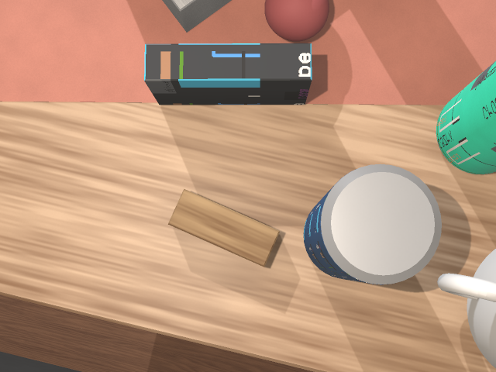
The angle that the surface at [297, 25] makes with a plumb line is 40°.
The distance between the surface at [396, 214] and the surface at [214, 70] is 5in.
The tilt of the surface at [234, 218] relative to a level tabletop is 0°.
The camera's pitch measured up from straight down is 6°.
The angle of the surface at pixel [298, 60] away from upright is 90°.
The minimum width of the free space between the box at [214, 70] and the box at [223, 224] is 2in.
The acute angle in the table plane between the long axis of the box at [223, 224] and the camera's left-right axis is 24°.
